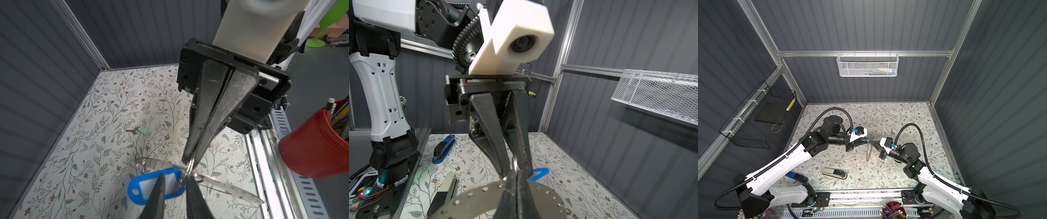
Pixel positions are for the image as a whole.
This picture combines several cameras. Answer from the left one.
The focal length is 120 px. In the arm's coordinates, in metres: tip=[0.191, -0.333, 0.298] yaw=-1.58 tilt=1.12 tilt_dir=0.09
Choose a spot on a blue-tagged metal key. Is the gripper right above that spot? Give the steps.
Blue-tagged metal key: at (146, 187)
Where the gripper would land: (173, 180)
Offset right in the picture ~ -0.019 m
Offset up in the picture ~ -0.004 m
Picture right, in the arm's axes = (cos(yaw), sin(yaw)) = (cos(-1.58), sin(-1.58)) = (-0.009, -1.000)
Picture up, in the arm's axes = (-sin(yaw), cos(yaw)) = (1.000, -0.009)
Move = offset right * picture right + offset up * picture up = -0.019 * (-0.009, -1.000) + (-0.004) * (1.000, -0.009) = (-0.004, 0.019) m
New position = tip + move = (0.191, -0.333) + (-0.004, 0.019) = (0.187, -0.314) m
Length of the move = sqrt((-0.004)**2 + 0.019**2) = 0.019 m
Lined up (within 0.02 m)? 0.019 < 0.02, so yes
